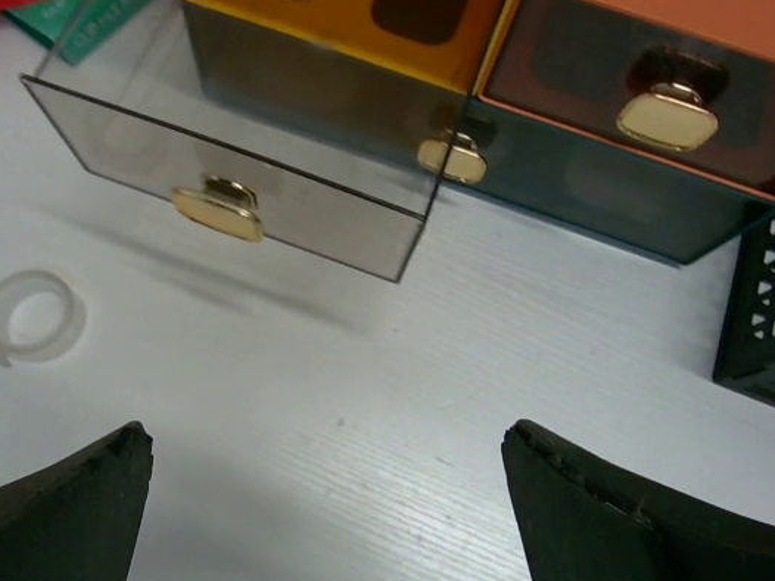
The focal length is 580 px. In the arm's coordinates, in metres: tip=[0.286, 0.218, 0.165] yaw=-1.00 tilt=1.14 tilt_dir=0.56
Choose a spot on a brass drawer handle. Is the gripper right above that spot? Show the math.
Brass drawer handle: pixel (223, 205)
Spot straight below the gripper: (323, 482)
Offset right in the image: about -0.038 m
Offset up in the image: about 0.096 m
Image right, in the arm's axes = (cos(yaw), sin(yaw)) = (cos(-1.00), sin(-1.00)) = (0.540, -0.841)
Image up, in the arm's axes = (-sin(yaw), cos(yaw)) = (0.841, 0.540)
Move = offset right * image right + offset up * image up = -0.038 * (0.540, -0.841) + 0.096 * (0.841, 0.540) = (0.060, 0.084) m
Target = tip + move = (0.286, 0.218) + (0.060, 0.084) = (0.346, 0.302) m
Length of the move = sqrt(0.060^2 + 0.084^2) = 0.103 m
Lined up (within 0.02 m)? 0.103 >= 0.02, so no
